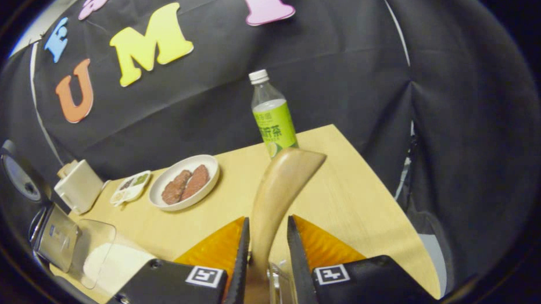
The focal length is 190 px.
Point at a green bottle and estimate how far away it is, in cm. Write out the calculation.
Pixel: (270, 108)
Edge pixels: (254, 117), (287, 107)
Apparent span = √((287 − 254)² + (117 − 107)²) = 34 px
Actual span ≈ 5.8 cm
Distance from the camera = focal length × actual span ÷ apparent span = 190 × 5.8 ÷ 34 = 32.4 cm
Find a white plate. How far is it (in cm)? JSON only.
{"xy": [187, 164], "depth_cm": 49.1}
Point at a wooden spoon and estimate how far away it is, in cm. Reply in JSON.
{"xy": [296, 164], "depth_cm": 10.1}
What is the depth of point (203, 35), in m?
0.504
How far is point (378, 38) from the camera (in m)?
0.444
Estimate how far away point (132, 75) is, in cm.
54.6
